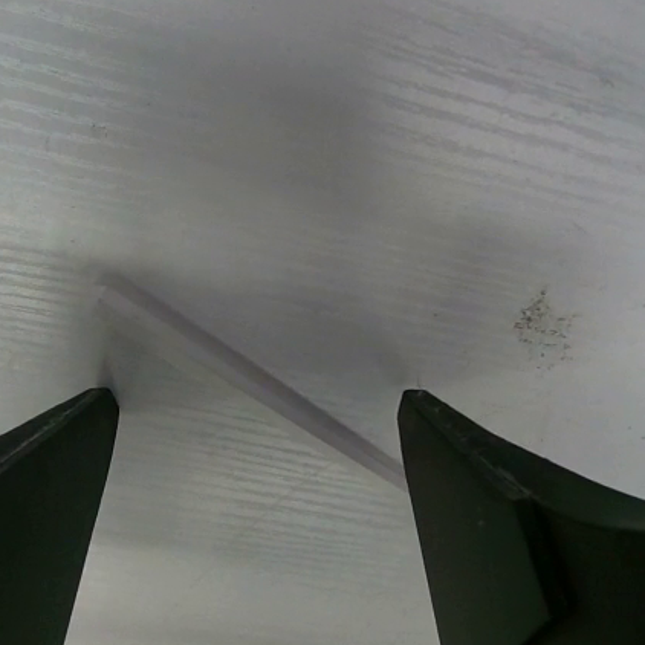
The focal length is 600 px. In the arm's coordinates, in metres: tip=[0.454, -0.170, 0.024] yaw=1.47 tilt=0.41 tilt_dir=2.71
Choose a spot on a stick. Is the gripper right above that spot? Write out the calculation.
Stick: pixel (245, 378)
Where the gripper would land: (255, 394)
Gap right in the image ≈ -0.003 m
Gap up in the image ≈ 0.006 m
Image right, in the arm's axes = (cos(yaw), sin(yaw)) = (cos(1.47), sin(1.47)) = (0.101, 0.995)
Image up, in the arm's axes = (-sin(yaw), cos(yaw)) = (-0.995, 0.101)
Move = gap right × image right + gap up × image up = -0.003 × (0.101, 0.995) + 0.006 × (-0.995, 0.101) = (-0.006, -0.002) m
New position = tip + move = (0.454, -0.170) + (-0.006, -0.002) = (0.448, -0.172) m
Length of the move = √((-0.006)² + (-0.002)²) = 0.006 m
Lined up (within 0.02 m)? 0.006 < 0.02, so yes
